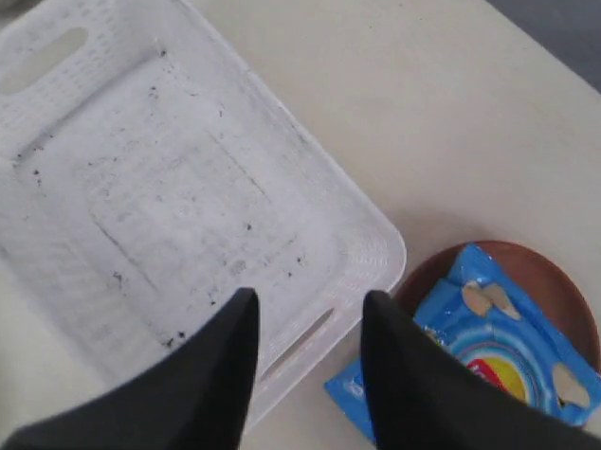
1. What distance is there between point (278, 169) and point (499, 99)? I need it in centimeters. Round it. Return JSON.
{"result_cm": 17}
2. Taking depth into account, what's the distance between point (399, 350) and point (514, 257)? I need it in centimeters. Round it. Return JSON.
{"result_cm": 26}
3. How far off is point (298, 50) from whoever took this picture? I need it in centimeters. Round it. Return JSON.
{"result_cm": 33}
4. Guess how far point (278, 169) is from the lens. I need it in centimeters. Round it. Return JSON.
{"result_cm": 31}
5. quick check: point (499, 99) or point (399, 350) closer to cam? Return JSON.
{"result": "point (399, 350)"}
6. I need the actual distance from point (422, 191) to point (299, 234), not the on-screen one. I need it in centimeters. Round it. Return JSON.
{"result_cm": 9}
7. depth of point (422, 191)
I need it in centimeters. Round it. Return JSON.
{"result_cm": 33}
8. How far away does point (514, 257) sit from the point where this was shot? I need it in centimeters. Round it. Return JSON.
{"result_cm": 31}
